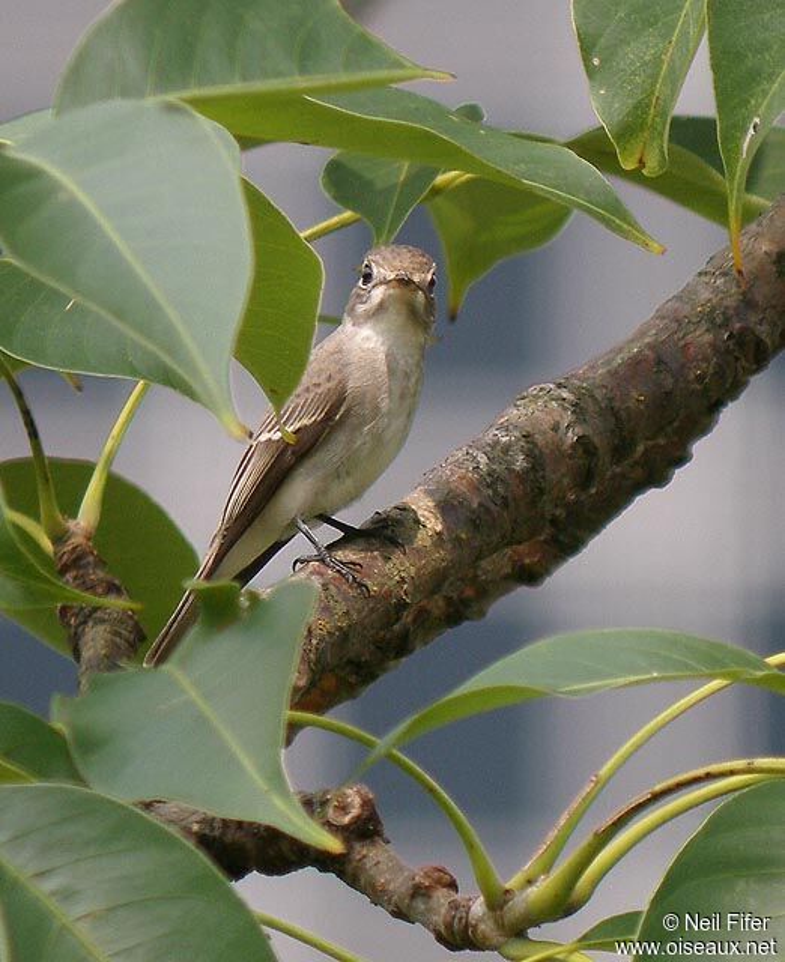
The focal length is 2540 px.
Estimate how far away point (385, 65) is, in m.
0.508
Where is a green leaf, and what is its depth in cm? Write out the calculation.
Position in the image: (433, 148)
Endpoints: (194, 102), (659, 247)
Apparent span = sqrt((659 - 194)^2 + (247 - 102)^2) = 487 px
Physical span: about 10.4 cm
Depth = focal length * physical span / apparent span = 2540 * 10.4 / 487 = 54.2 cm
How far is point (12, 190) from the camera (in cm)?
47.5
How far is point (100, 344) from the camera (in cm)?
54.5
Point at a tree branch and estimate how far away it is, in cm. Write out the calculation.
Position in the image: (354, 866)
Endpoints: (143, 803), (519, 923)
Apparent span = sqrt((519 - 143)^2 + (923 - 803)^2) = 395 px
Physical span: about 9.1 cm
Depth = focal length * physical span / apparent span = 2540 * 9.1 / 395 = 58.5 cm
